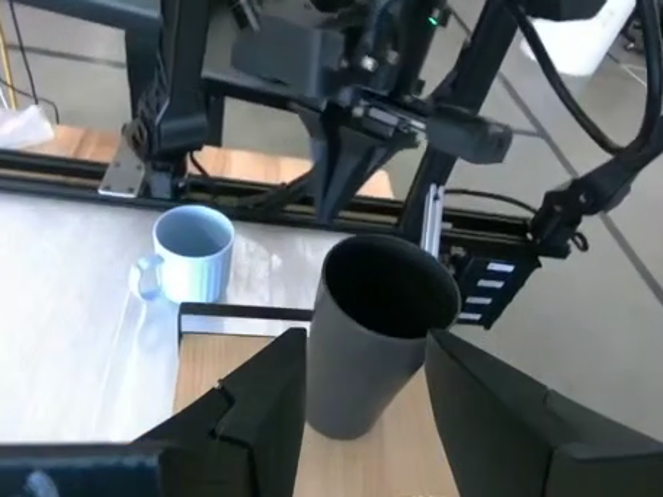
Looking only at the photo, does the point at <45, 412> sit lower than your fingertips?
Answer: Yes.
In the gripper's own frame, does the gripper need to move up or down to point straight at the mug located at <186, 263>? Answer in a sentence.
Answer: Shift down.
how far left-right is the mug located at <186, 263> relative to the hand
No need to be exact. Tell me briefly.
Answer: Estimate: 16 cm left.
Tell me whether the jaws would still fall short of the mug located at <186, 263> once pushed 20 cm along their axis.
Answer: Yes
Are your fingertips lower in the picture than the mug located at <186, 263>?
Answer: Yes.
